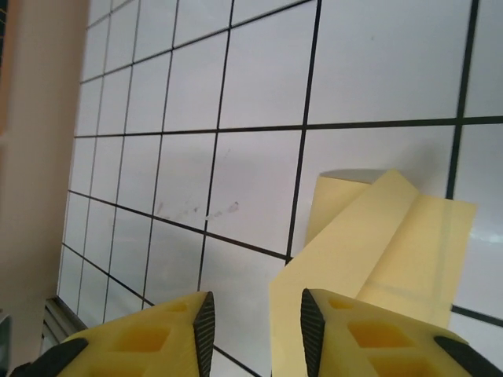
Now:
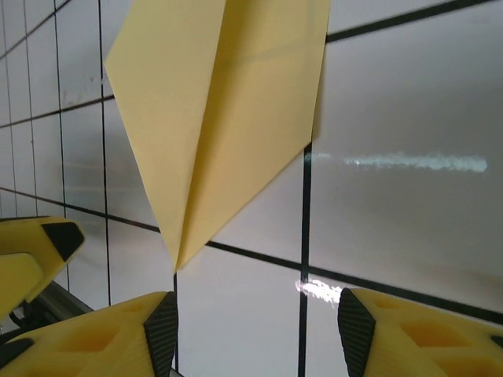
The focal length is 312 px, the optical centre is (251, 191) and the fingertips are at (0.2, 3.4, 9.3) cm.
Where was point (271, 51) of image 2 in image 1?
[396, 289]
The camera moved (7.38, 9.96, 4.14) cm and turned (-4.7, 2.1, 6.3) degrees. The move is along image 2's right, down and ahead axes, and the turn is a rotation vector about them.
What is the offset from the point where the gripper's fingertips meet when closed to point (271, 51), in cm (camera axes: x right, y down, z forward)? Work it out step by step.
Match in image 1: (396, 289)
Lens distortion: small
With the camera's turn undone = (396, 289) rotated by (4.7, -2.1, -6.3) degrees = (388, 245)
Shift in y = 245 - 51 = 194 px
Pixels from centre = 245 - 191 = 54 px
Depth = (focal length × move down - pixels from centre × move ahead) / shift = (312 × 9.96 - 54 × 4.14) / 194 = (3107.52 - 223.56) / 194 = 2883.96 / 194 = 14.9 cm
Right of the camera = (x - centre x) × depth / focal length = (271 - 251) × 14.9 / 312 = 1.0 cm
Down from the camera = (y - centre y) × depth / focal length = (51 - 191) × 14.9 / 312 = -6.7 cm
Offset = (right, down, depth) - fingertips = (1.0, -6.7, 14.9) - (0.2, 3.4, 9.3) = (0.8, -10.1, 5.6) cm
Between the fingers? no
